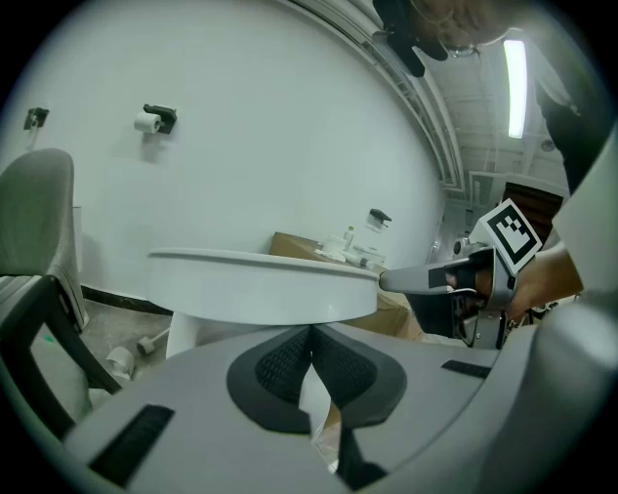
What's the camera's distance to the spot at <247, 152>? About 687mm.
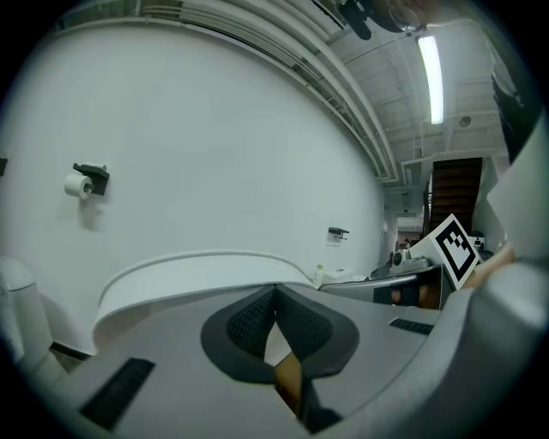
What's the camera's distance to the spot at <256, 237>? About 742mm.
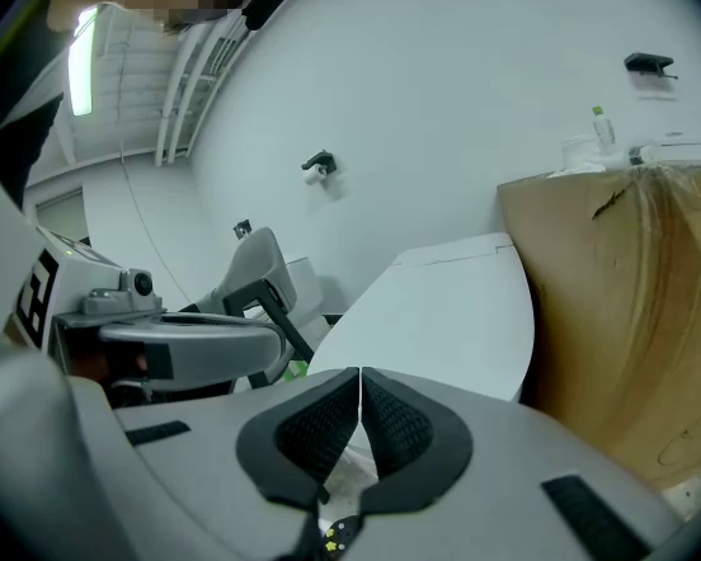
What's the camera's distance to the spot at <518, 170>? About 527mm.
